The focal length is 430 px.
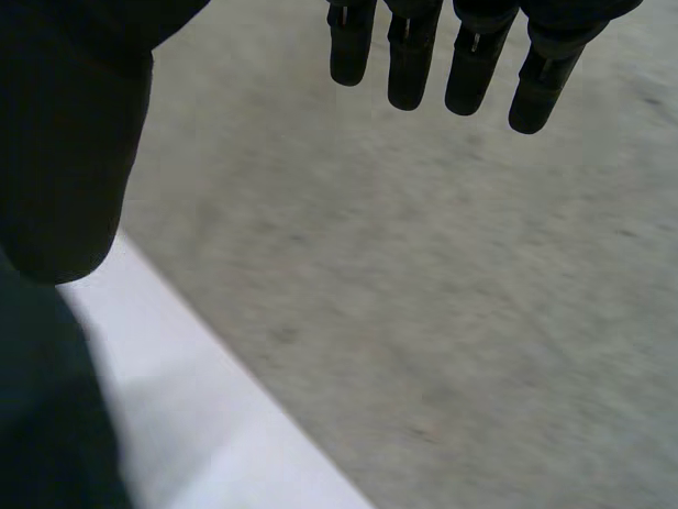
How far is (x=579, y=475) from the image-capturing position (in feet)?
1.65

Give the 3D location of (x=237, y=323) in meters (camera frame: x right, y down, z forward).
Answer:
(-0.131, 0.090, 0.561)

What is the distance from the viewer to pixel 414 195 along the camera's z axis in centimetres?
51.8

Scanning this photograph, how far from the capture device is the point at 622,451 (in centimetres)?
49.3

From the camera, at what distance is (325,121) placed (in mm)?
531

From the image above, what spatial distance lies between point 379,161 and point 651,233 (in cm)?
30.9

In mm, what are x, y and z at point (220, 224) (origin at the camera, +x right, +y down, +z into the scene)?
(-153, -38, 557)

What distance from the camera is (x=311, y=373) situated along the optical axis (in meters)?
0.55

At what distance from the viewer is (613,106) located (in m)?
0.47

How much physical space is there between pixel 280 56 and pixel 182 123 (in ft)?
0.50

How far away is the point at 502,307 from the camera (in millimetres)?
506

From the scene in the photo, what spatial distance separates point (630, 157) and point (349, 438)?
0.46 m

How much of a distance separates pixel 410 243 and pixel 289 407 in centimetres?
25.8

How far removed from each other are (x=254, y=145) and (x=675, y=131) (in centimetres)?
47.3

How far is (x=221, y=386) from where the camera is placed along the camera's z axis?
0.49 metres

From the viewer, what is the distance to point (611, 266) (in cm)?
48.2

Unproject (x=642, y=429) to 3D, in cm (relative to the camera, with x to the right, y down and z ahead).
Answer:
(33.9, 19.6, 48.7)

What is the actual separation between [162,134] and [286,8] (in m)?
0.23
